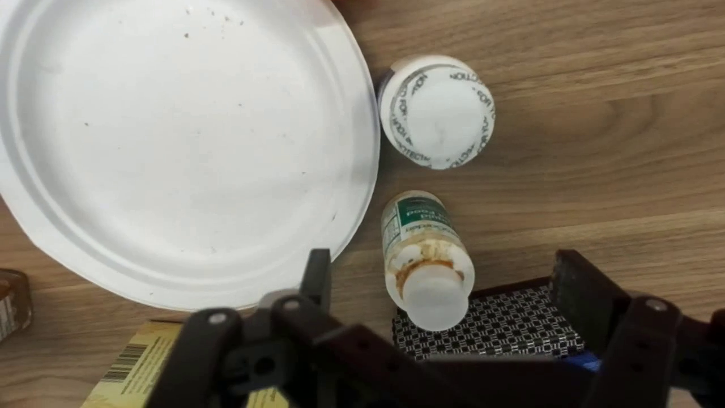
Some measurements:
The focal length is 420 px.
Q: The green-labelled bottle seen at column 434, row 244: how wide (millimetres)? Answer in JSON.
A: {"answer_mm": 40}
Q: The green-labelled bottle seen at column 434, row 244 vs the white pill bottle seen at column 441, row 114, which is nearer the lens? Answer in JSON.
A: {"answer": "white pill bottle"}
